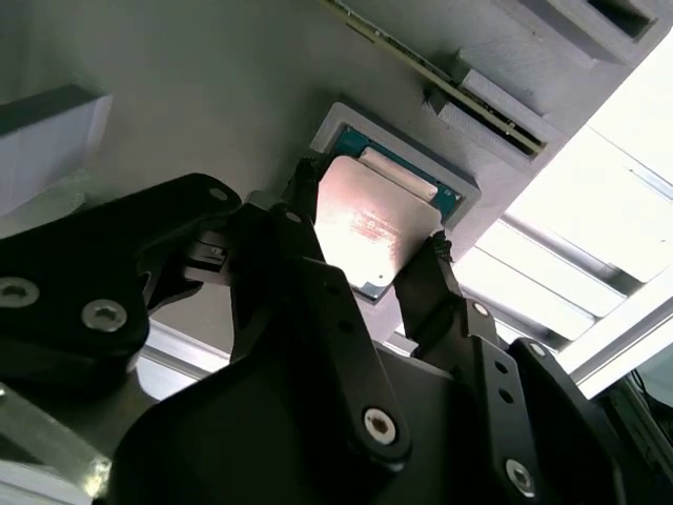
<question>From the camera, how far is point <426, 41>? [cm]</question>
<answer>12.7 centimeters</answer>
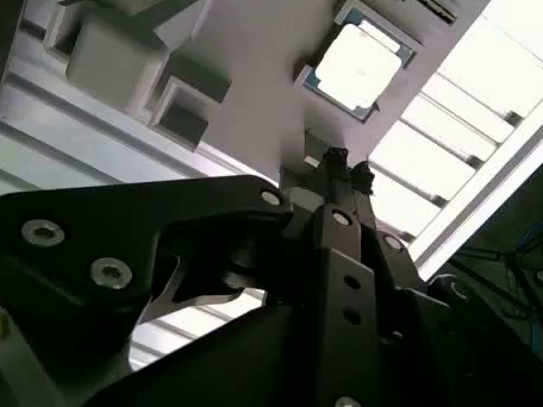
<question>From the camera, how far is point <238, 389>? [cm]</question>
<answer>6.8 centimeters</answer>
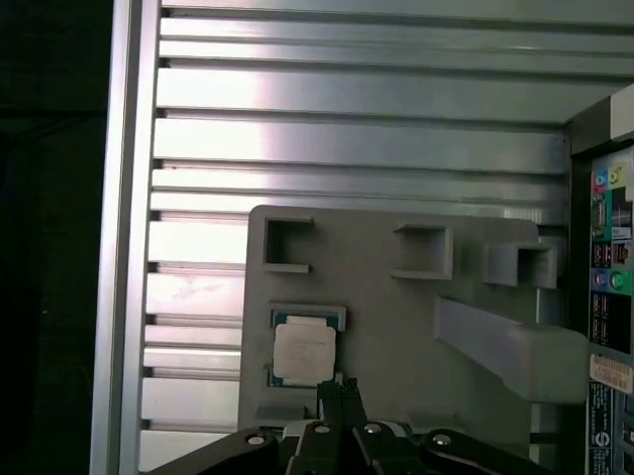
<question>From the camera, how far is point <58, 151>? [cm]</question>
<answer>114.0 centimeters</answer>
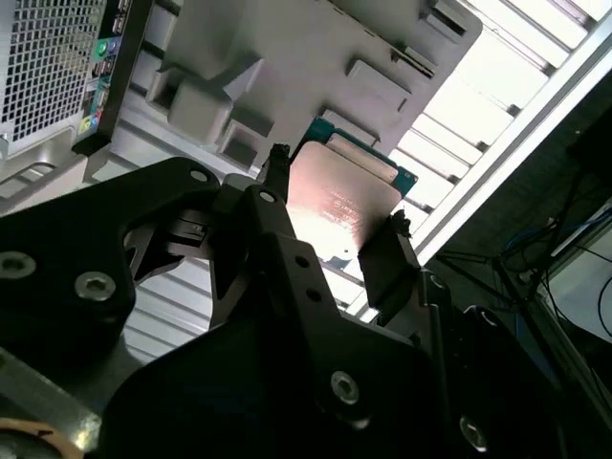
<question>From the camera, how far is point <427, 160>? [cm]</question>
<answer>36.7 centimeters</answer>
